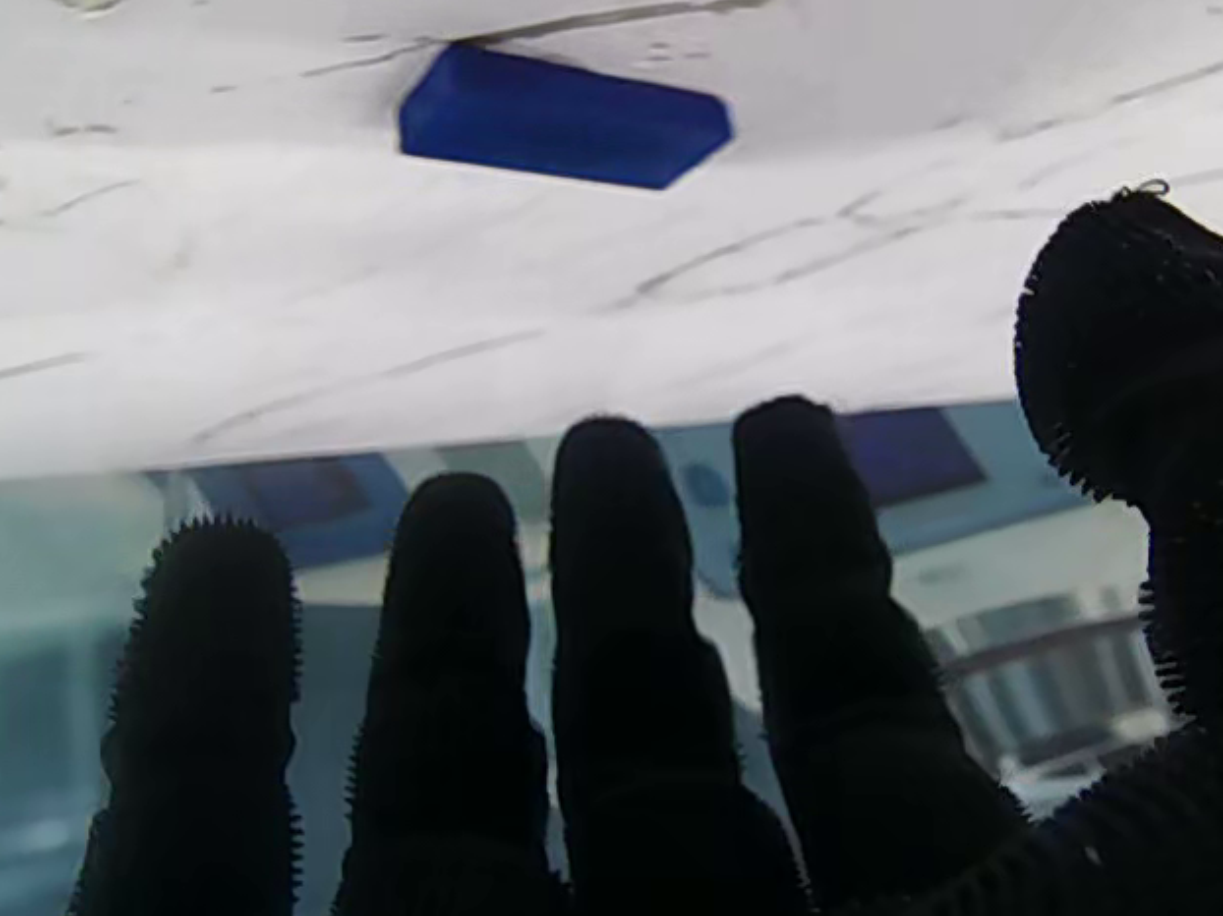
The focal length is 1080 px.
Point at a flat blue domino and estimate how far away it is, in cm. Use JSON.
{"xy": [559, 116], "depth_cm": 14.1}
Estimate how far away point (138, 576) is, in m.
0.47
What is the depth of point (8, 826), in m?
0.42
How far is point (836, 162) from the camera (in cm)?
17.7
